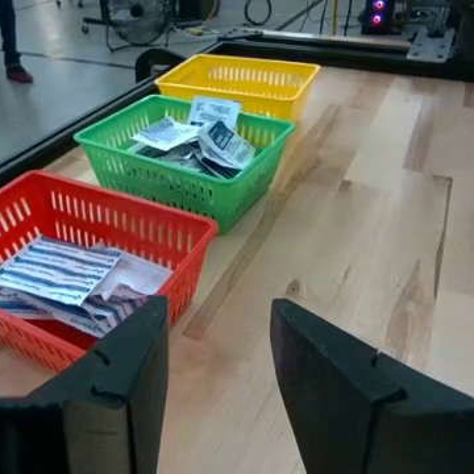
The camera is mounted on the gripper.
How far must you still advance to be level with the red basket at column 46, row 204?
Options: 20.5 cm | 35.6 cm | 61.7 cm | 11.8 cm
20.5 cm
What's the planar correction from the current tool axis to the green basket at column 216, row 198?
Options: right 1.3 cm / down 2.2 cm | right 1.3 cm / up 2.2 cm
right 1.3 cm / down 2.2 cm
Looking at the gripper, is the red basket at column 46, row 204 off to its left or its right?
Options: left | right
left
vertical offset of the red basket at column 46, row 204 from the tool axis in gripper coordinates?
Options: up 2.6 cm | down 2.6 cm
down 2.6 cm
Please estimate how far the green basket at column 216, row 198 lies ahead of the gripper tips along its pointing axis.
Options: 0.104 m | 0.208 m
0.208 m
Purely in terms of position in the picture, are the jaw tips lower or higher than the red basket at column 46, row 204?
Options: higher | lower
lower
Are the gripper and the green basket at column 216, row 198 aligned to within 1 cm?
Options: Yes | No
No
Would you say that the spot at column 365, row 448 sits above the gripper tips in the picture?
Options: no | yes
no
